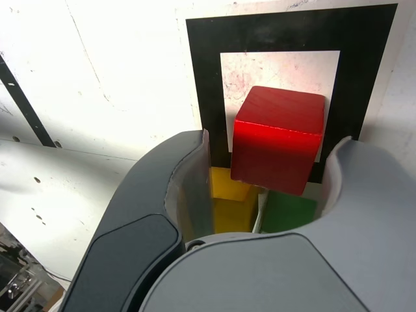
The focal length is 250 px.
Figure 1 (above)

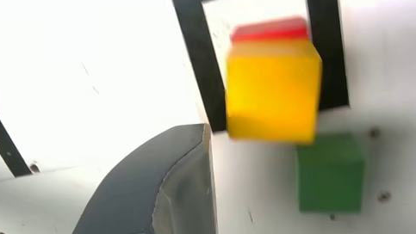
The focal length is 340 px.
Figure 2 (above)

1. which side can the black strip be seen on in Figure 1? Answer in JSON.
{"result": "left"}
